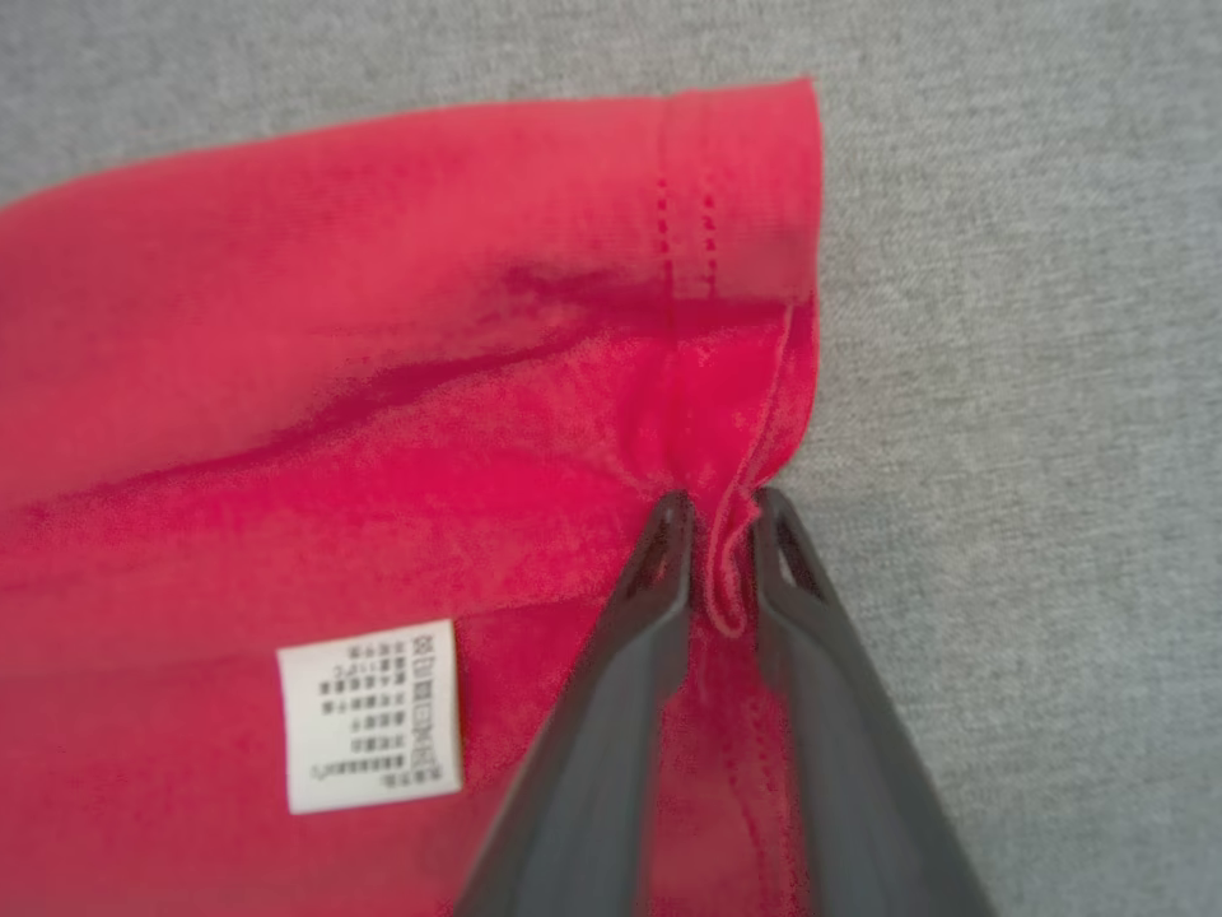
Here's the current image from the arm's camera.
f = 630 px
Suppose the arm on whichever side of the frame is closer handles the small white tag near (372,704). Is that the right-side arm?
no
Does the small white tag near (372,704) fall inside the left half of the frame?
yes
